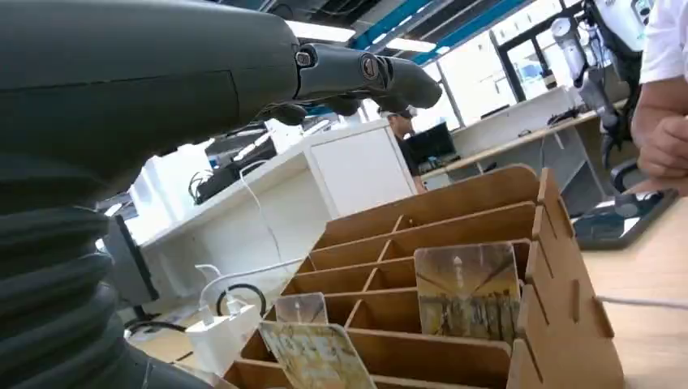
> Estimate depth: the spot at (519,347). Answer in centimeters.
The depth is 13.9 cm.
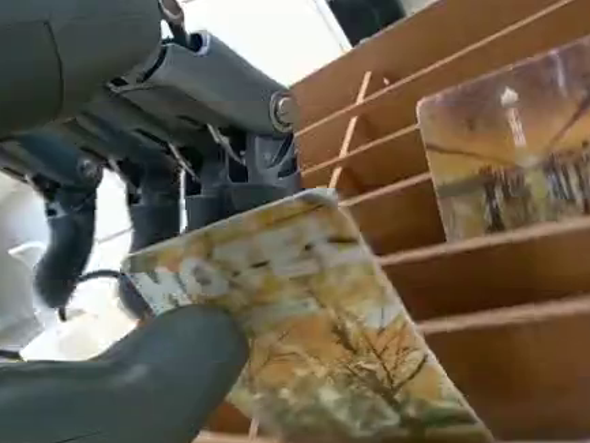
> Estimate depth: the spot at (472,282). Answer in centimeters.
The depth is 15.8 cm.
